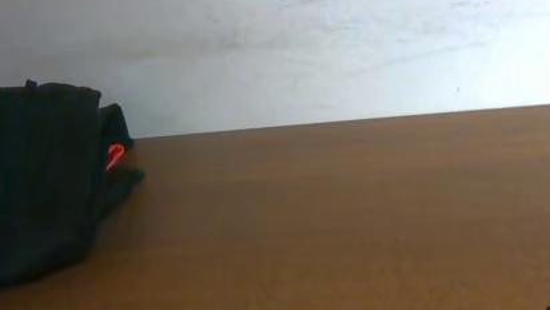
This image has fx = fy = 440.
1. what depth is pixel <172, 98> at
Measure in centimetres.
64.4 centimetres
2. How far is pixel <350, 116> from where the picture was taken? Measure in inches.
24.3 inches
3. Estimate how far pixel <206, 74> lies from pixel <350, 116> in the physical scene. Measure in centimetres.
20.9 centimetres
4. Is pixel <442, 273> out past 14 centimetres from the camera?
yes
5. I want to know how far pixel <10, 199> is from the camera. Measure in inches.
18.0 inches
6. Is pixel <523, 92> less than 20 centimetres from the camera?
no
